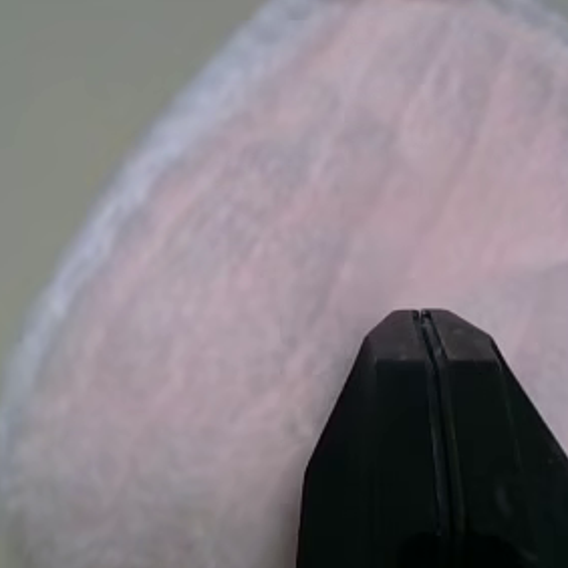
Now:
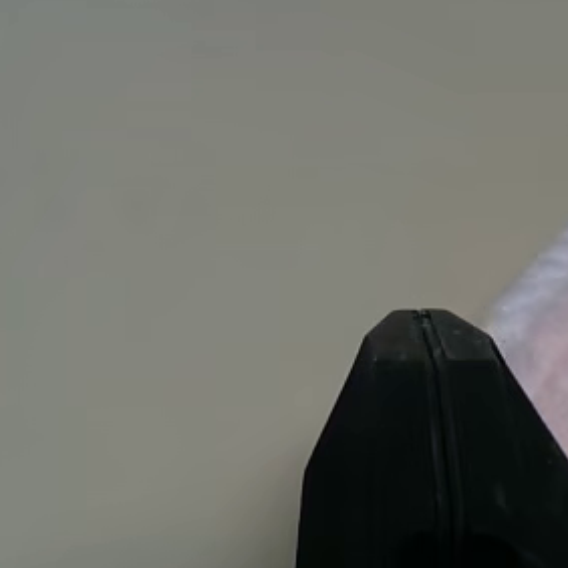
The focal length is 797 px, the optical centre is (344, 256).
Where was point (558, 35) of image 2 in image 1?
[239, 11]
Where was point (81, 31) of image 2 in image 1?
out of view
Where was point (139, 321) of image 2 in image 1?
out of view
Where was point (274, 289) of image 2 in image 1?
out of view
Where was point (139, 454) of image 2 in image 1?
out of view
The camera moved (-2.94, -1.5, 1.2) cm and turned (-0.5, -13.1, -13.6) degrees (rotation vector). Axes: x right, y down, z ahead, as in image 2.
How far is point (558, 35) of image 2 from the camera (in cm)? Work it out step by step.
Match in image 1: (239, 11)
Lens distortion: small
With the camera's turn undone = (239, 11) rotated by (0.5, 13.1, 13.6) degrees = (482, 6)
Disparity in x = 482 - 558 = -76 px
Pixels from centre = 482 - 344 = 138 px
Depth = (focal length * move right - pixels from centre * move ahead) / disparity = (797 * (-2.94) - 138 * 1.2) / (-76) = (-2343.18 - 165.6) / (-76) = -2508.78 / (-76) = 33.0 cm
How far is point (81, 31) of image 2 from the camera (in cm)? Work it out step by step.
Match in image 1: out of view, so can't triangulate
Depth ≈ 33.2 cm
